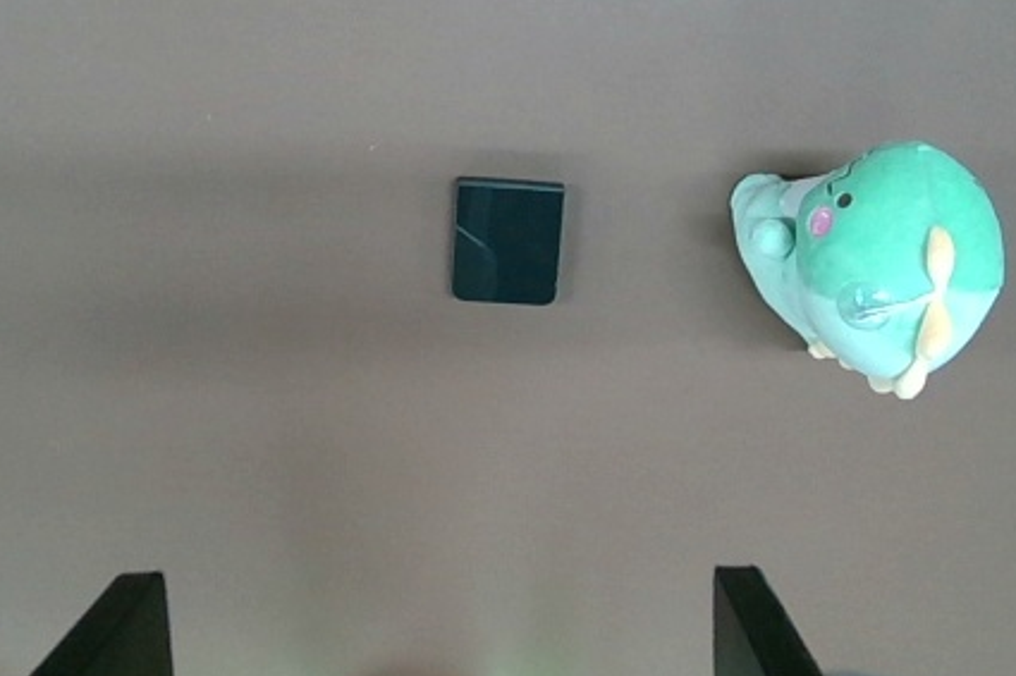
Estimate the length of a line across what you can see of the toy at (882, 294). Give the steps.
Actual size ≈ 12.6 cm
Edge pixels: (852, 162), (906, 397)
Apparent size = √((906 − 852)² + (397 − 162)²) = 241 px
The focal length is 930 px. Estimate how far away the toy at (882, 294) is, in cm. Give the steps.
Distance = focal length × actual size ÷ apparent size = 930 × 12.6 ÷ 241 = 48.6 cm
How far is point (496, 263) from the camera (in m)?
0.625
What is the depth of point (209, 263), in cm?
64.1
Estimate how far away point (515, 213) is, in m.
0.616
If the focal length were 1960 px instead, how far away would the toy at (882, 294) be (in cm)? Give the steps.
Distance = focal length × actual size ÷ apparent size = 1960 × 12.6 ÷ 241 = 102.5 cm
